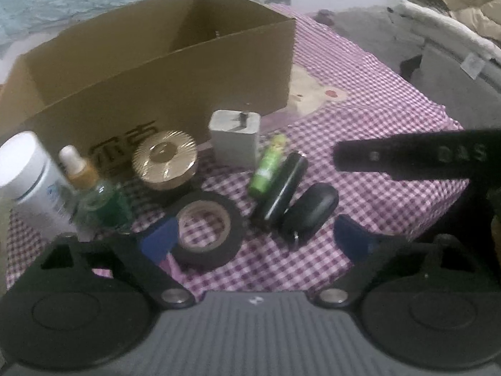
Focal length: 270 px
If an object at the centre and the open cardboard box @ (152,67) were listed from right to left, would the open cardboard box @ (152,67) be listed after or before the centre object? Answer: After.
With image rows numbered from the top starting at zero, is the row number of the green dropper bottle @ (99,193) smaller than that of the white charger? Answer: No.
After releasing the green tube, which way in the camera image should the wrist move to get to the gold-lidded jar, left or right? Answer: Left.
To fix the centring error on the white bottle @ (34,180), should the camera be rotated right or left? Answer: Left.
Is it correct to say that the white charger sits farther from the camera than the white bottle @ (34,180)? Answer: Yes.
Suppose the robot is aiming for the white bottle @ (34,180) but is positioned above the white charger by mistake. To fix this, should it move left or right? Answer: Left.
